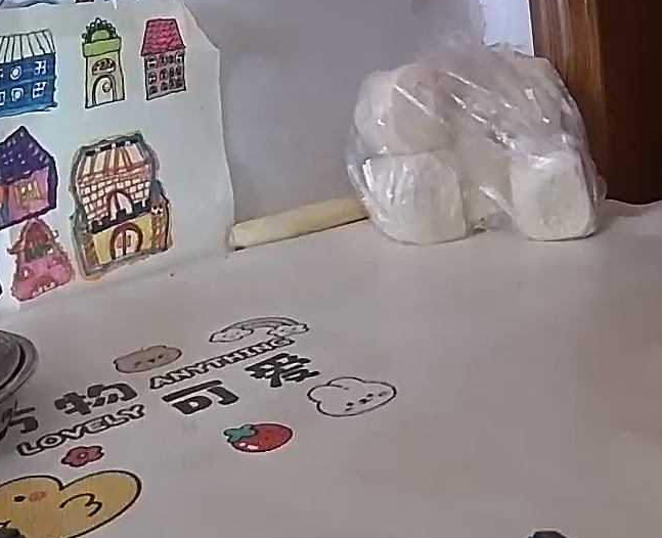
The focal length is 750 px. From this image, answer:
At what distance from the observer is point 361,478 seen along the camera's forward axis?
11.51 inches

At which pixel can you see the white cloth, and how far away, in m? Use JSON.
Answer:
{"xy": [573, 419], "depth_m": 0.321}

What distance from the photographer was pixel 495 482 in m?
0.281

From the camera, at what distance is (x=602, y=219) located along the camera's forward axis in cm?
64.3

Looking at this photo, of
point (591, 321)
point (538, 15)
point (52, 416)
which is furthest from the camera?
point (538, 15)

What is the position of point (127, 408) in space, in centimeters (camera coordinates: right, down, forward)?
(-10.4, 7.1, 37.4)

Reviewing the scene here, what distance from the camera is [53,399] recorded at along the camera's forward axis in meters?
0.388

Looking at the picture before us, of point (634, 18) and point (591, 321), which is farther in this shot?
point (634, 18)

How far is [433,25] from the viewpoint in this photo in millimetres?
768

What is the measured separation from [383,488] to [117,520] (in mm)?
104

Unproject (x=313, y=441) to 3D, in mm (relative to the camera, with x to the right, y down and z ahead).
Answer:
(-7, 75, 326)

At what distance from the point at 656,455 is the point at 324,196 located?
46.6 cm

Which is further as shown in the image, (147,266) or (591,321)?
(147,266)

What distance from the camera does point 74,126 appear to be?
548mm

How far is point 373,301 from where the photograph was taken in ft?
1.642

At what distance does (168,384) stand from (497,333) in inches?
7.35

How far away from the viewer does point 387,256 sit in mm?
599

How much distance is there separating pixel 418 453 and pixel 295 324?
0.181 meters

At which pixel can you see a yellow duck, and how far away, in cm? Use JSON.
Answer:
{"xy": [55, 505], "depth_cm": 28.6}
